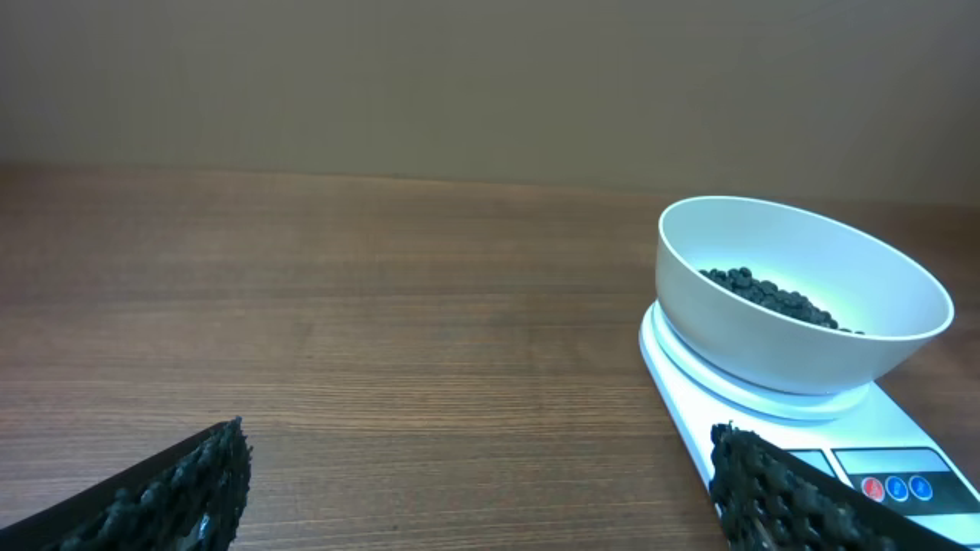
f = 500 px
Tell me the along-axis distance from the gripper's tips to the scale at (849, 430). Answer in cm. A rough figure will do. 16 cm.
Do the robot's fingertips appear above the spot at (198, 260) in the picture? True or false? False.
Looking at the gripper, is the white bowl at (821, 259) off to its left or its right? Right.
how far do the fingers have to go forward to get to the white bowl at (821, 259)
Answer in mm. 267 mm.
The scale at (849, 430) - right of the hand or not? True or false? True.
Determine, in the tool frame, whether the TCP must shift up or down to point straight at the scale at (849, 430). Down.
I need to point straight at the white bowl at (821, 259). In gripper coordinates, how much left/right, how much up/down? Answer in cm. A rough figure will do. Right by 25 cm, then down by 8 cm.
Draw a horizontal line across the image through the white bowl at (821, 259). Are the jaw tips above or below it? Below.
